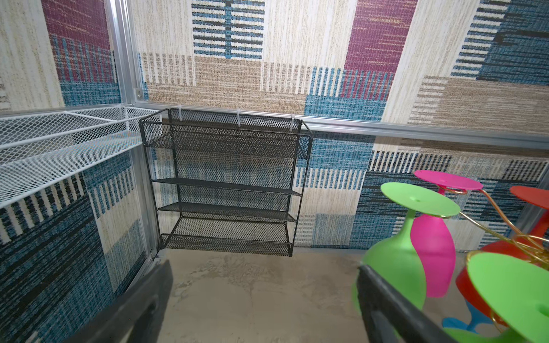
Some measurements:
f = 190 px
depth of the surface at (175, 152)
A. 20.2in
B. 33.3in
A.
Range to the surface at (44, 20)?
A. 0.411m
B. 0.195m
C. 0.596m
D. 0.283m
D.
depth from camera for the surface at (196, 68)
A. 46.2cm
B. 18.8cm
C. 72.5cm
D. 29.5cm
A.
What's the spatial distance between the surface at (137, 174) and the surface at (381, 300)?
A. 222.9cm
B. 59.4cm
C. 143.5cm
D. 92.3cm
B.
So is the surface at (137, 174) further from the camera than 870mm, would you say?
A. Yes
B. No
B.
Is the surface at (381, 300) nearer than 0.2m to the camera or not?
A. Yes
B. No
A.
